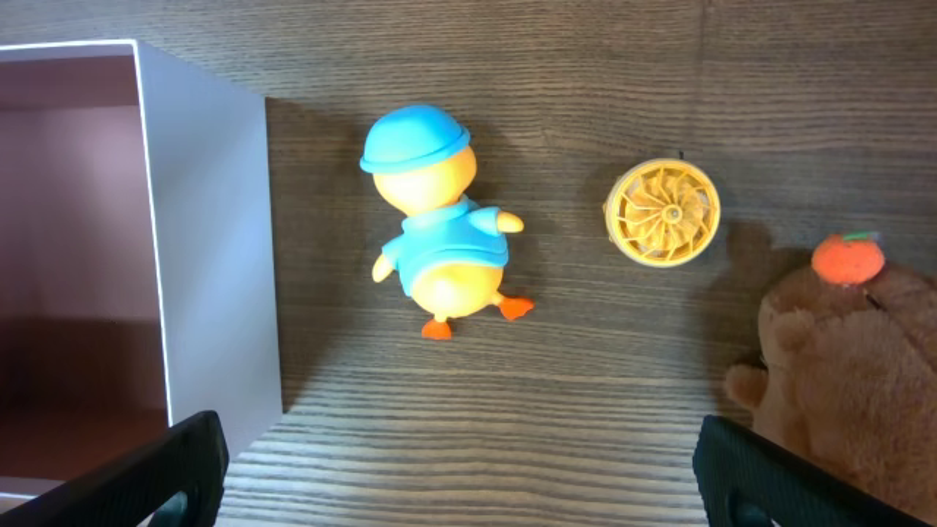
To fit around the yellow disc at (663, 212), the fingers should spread 54 mm.
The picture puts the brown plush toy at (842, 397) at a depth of 184 mm.
